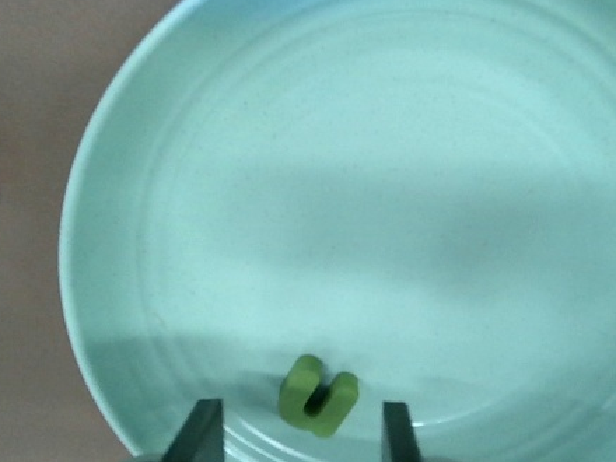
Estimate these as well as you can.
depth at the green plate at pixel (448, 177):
15.4 cm
